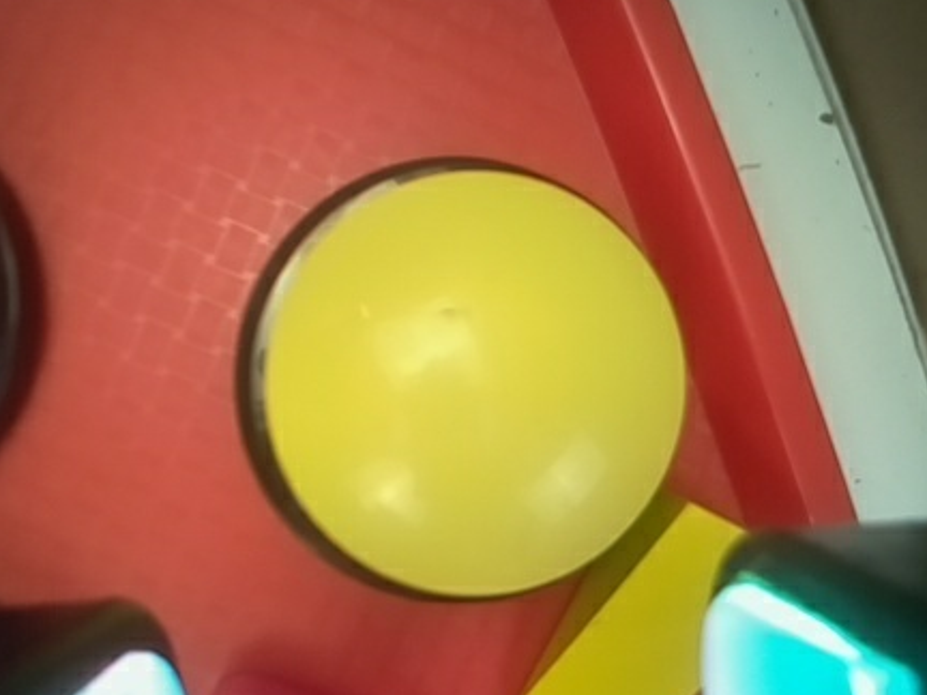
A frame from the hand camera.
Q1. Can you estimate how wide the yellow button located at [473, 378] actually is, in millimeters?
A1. Close to 70 mm.

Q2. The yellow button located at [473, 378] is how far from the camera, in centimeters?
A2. I'd say 11.2 cm.

